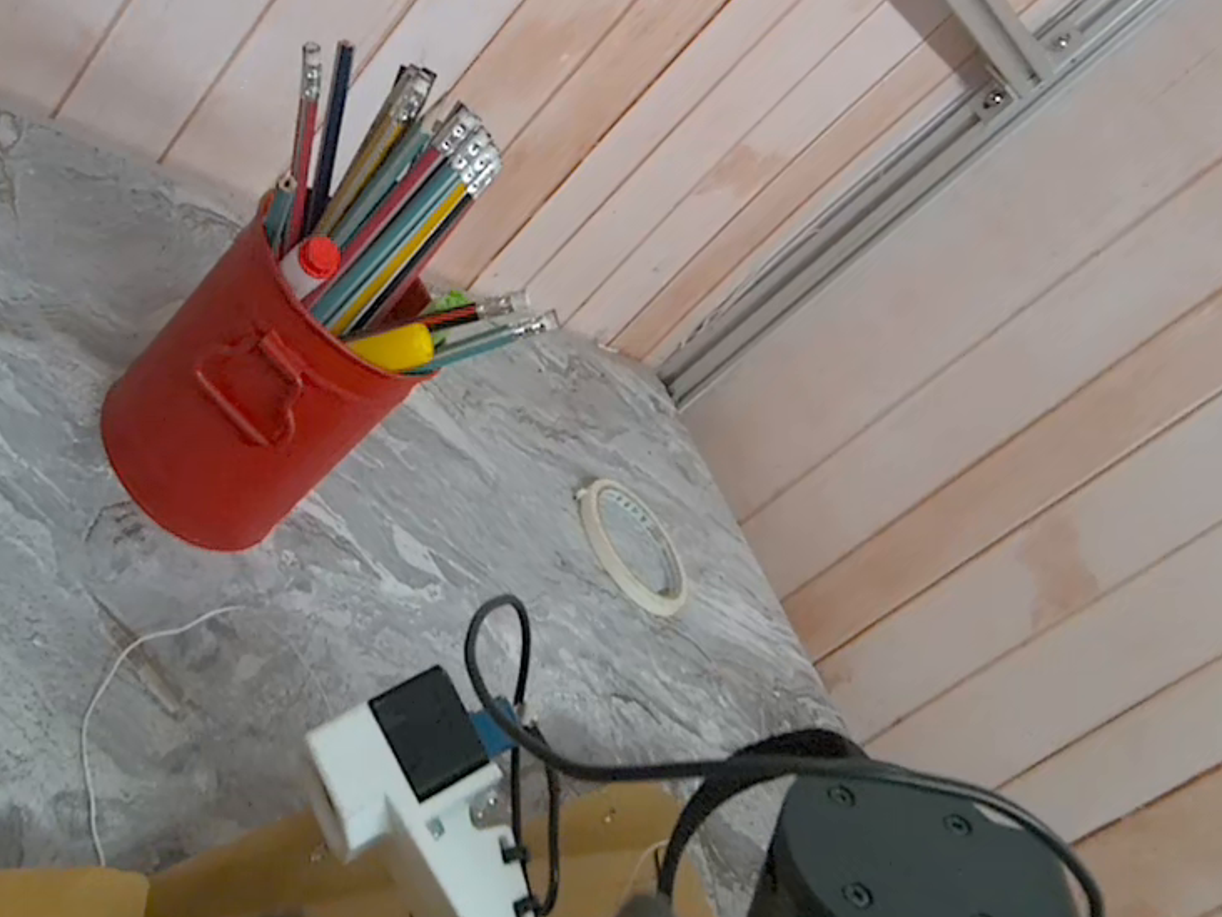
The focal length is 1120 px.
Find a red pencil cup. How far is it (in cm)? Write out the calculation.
Pixel: (247, 401)
Opposite edges: (161, 330), (318, 483)
Apparent size = sqrt((318 - 161)**2 + (483 - 330)**2) = 219 px
Physical size ~ 8.4 cm
Distance = focal length * physical size / apparent size = 1120 * 8.4 / 219 = 43.0 cm
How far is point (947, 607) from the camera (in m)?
0.86
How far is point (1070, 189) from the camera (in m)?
0.86
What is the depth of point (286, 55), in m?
0.65
